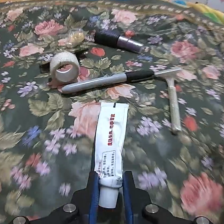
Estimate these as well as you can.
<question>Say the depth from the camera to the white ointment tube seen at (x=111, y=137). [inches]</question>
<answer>That's 5.7 in.</answer>
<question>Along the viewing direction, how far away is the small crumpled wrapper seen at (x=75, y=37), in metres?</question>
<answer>Approximately 0.253 m.</answer>
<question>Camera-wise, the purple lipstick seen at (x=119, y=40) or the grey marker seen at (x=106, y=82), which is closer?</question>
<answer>The nearer one is the grey marker.</answer>
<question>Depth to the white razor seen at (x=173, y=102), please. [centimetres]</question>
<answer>Approximately 19.1 cm.</answer>
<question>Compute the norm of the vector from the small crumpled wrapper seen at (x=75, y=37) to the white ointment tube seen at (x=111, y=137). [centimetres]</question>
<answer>That's roughly 21.7 cm.</answer>
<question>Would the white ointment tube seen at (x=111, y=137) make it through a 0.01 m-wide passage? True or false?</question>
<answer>false</answer>
